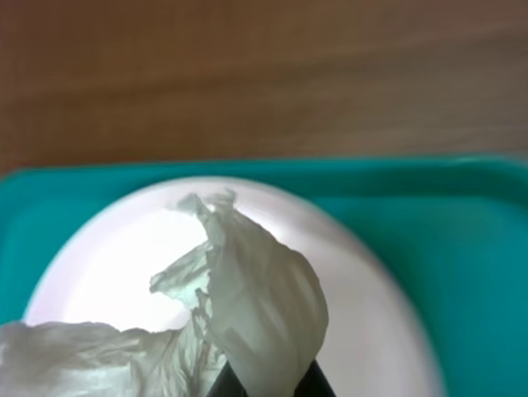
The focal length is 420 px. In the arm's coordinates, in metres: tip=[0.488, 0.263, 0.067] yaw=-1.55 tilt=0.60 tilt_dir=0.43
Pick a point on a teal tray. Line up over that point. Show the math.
Teal tray: pixel (487, 233)
Where the gripper would land: (317, 318)
Offset right in the picture ≈ 0.061 m
Offset up in the picture ≈ 0.032 m
Picture right, in the arm's axes = (cos(yaw), sin(yaw)) = (cos(-1.55), sin(-1.55)) = (0.021, -1.000)
Picture up, in the arm's axes = (-sin(yaw), cos(yaw)) = (1.000, 0.021)
Move = offset right · picture right + offset up · picture up = 0.061 · (0.021, -1.000) + 0.032 · (1.000, 0.021) = (0.033, -0.060) m
New position = tip + move = (0.488, 0.263) + (0.033, -0.060) = (0.521, 0.203) m
Distance to move = √(0.033² + (-0.060)²) = 0.068 m
Lined up to begin with (within 0.02 m)? 0.068 ≥ 0.02, so no
